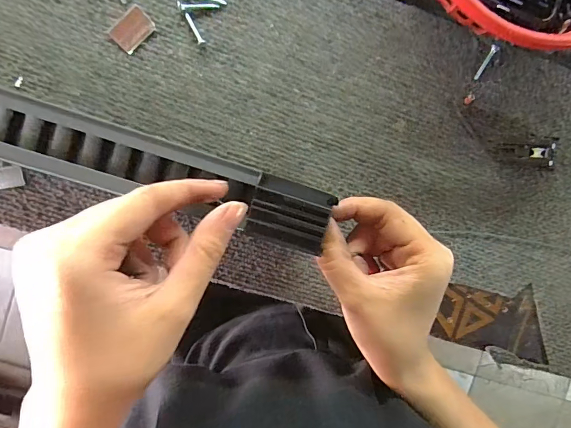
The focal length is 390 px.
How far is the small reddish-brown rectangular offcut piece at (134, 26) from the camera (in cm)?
28.8
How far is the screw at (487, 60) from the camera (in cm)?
32.2
